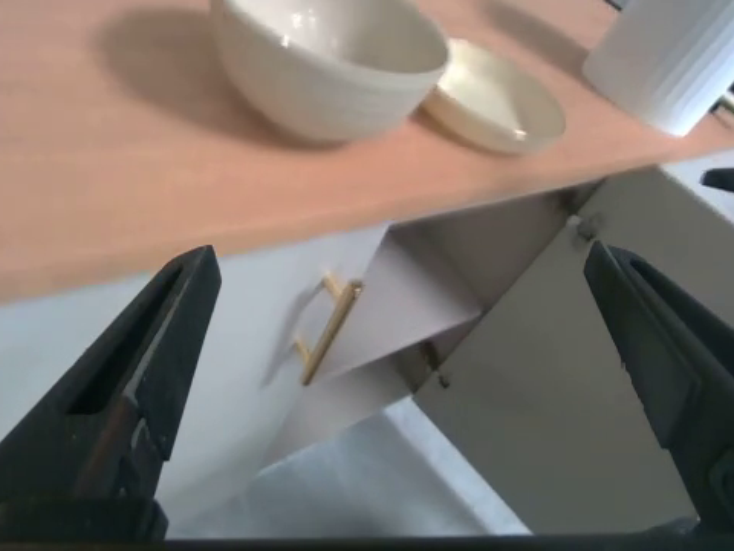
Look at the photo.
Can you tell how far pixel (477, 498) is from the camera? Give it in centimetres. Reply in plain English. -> Maybe 104.4 centimetres.
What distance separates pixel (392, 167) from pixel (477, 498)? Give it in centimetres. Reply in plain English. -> I'd say 91.5 centimetres.
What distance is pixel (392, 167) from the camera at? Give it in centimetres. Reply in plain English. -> Roughly 34.5 centimetres from the viewpoint.
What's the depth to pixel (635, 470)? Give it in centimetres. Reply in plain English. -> Maybe 70.1 centimetres.
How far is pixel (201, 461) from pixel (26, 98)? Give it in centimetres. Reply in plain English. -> Straight line: 39.5 centimetres.
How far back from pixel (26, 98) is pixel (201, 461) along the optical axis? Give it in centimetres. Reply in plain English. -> Pixel (201, 461) sits 26.4 centimetres further back.
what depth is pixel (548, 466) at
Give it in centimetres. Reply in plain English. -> Maybe 80.3 centimetres.
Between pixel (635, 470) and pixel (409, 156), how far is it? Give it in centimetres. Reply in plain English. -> I get 61.2 centimetres.
